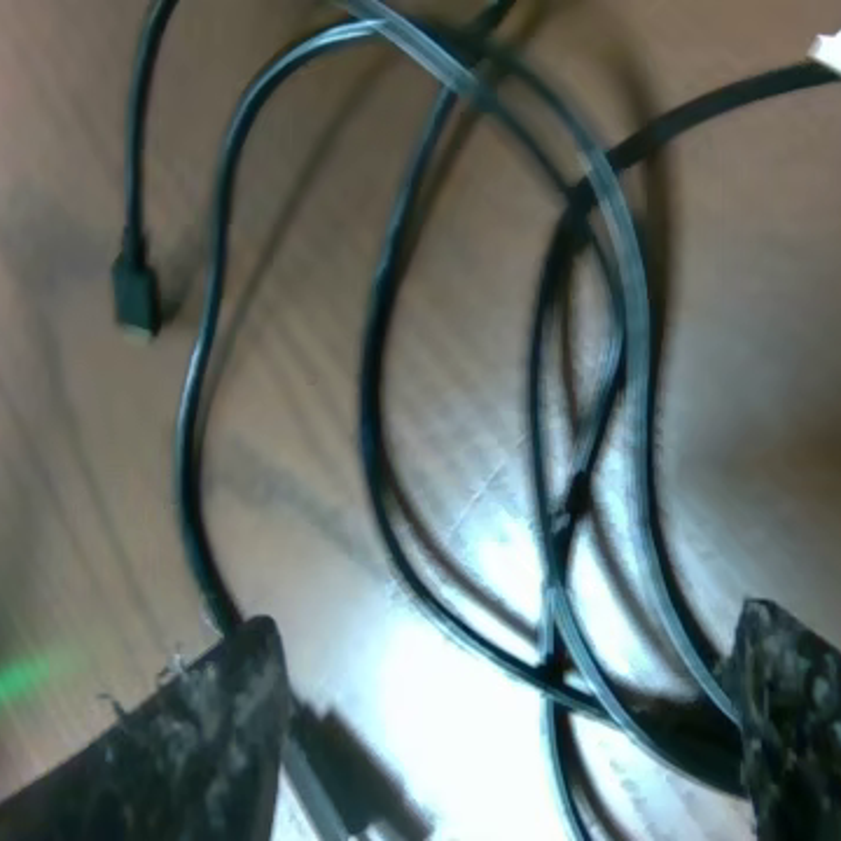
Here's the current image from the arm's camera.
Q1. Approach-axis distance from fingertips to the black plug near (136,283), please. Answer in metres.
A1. 0.128 m from the fingertips.

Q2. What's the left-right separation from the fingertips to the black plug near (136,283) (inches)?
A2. 3.8 in left, roughly.

